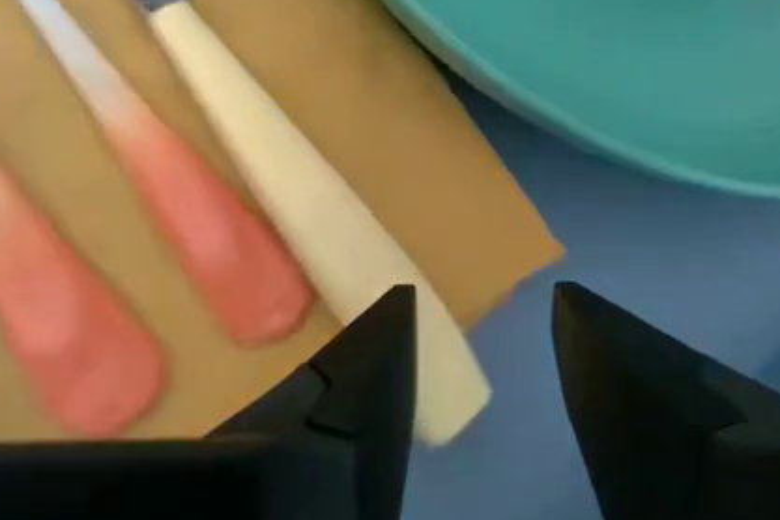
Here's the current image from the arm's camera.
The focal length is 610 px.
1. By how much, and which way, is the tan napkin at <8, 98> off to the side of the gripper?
9.1 cm left
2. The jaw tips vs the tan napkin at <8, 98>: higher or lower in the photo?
Lower
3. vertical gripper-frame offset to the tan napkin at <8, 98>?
3.4 cm up
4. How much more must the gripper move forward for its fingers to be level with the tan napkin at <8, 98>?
Approximately 1.9 cm
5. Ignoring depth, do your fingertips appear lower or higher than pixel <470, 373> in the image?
Higher
